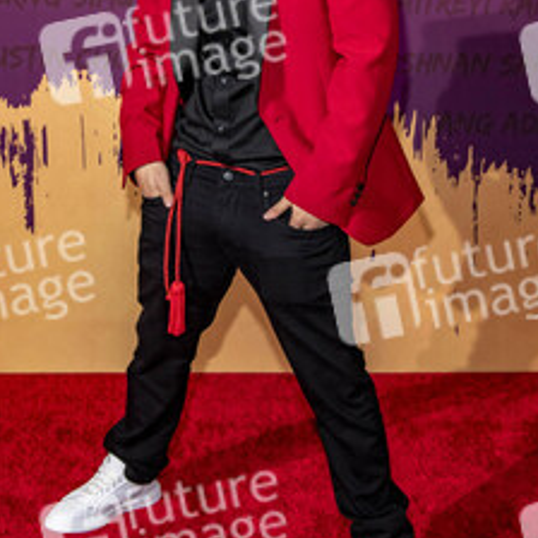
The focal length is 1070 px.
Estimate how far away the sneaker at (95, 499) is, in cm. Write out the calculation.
Opposite edges: (48, 531), (121, 461)
True size across the view ≈ 22.9 cm
Apparent size = √((121 - 48)² + (531 - 461)²) = 101 px
Depth = focal length · true size / apparent size = 1070 · 22.9 / 101 = 242.6 cm
